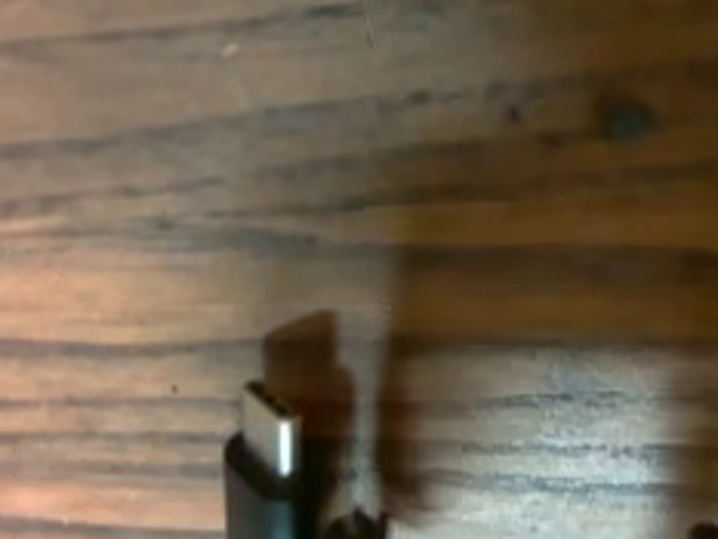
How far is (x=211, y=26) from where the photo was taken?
0.091 metres

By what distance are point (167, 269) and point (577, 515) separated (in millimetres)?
48

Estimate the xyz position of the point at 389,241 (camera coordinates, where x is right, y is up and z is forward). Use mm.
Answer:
(3, 3, 96)

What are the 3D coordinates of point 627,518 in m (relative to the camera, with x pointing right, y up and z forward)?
(0.028, -0.026, 0.102)

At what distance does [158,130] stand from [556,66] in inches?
1.47

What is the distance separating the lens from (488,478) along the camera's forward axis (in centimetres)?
10.4

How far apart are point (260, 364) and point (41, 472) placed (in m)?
0.029

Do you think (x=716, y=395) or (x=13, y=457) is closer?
(x=716, y=395)

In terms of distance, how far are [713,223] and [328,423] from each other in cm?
4.4

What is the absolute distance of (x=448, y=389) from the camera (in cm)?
10.1

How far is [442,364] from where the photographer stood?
100 millimetres

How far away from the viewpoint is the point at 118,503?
0.378 ft

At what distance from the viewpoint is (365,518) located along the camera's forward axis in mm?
105

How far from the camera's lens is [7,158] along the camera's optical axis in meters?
0.101

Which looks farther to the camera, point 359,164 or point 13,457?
point 13,457

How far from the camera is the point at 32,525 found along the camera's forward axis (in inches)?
4.69

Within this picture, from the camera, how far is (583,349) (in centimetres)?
9.6

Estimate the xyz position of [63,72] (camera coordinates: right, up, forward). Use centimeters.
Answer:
(-2.6, 1.8, 9.7)
